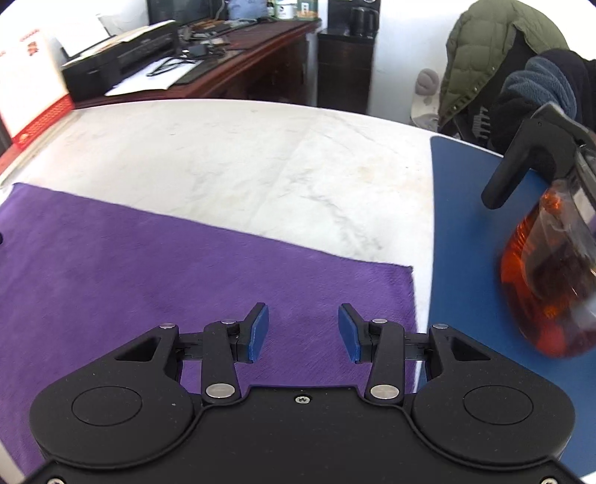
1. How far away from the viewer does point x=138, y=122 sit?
About 0.373 m
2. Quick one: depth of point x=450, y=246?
About 0.213 m
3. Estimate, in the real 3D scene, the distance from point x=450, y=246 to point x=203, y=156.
About 0.274 m
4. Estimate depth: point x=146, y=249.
About 0.216 m
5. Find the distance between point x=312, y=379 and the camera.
About 0.156 m
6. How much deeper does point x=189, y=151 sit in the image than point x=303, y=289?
About 0.110 m
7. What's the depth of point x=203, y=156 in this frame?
About 0.296 m
